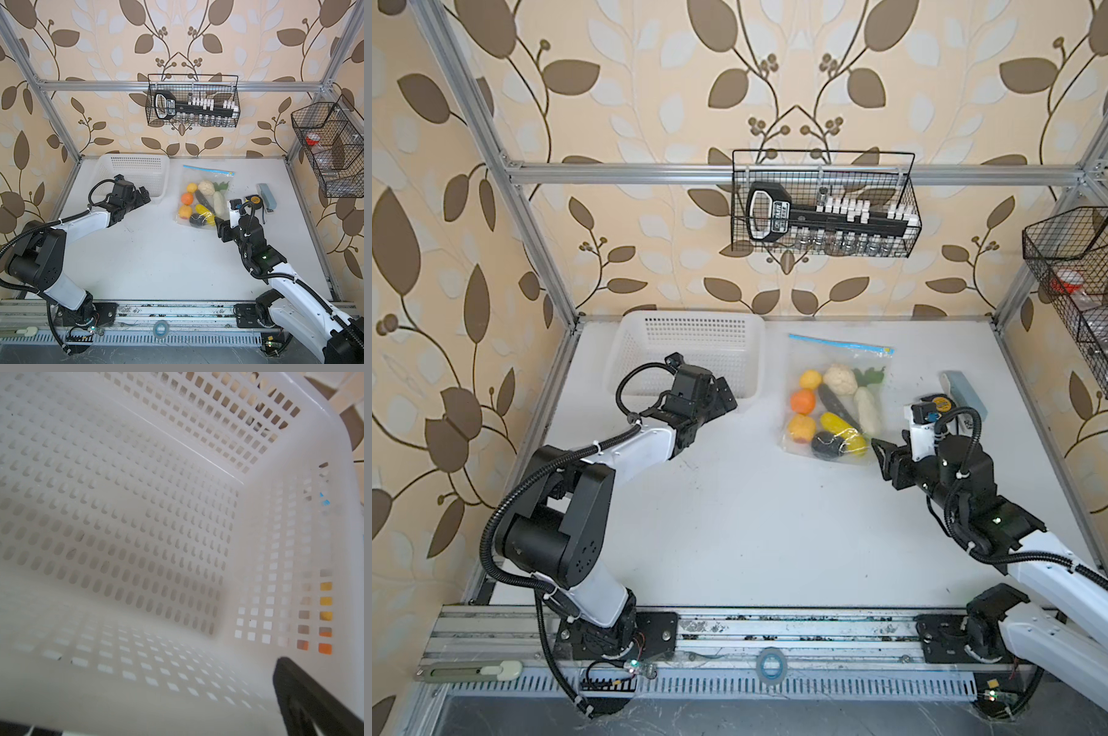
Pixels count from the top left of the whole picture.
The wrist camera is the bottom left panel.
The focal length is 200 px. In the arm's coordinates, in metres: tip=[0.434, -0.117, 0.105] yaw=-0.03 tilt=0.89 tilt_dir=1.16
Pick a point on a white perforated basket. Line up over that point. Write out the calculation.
White perforated basket: pixel (104, 530)
Going straight down, the gripper lands at: (129, 653)
Gap right in the image: about -0.030 m
Gap up in the image: about 0.097 m
Image right, in the arm's axes = (cos(yaw), sin(yaw)) = (cos(-0.03), sin(-0.03)) = (1.000, -0.030)
Image up, in the arm's axes = (-sin(yaw), cos(yaw)) = (0.030, 1.000)
Move = gap right * image right + gap up * image up = -0.030 * (1.000, -0.030) + 0.097 * (0.030, 1.000) = (-0.027, 0.098) m
New position = tip + move = (0.434, -0.117) + (-0.027, 0.098) = (0.407, -0.019) m
Distance to move = sqrt((-0.027)^2 + 0.098^2) = 0.102 m
Lined up before moving (within 0.02 m)? 0.102 >= 0.02, so no
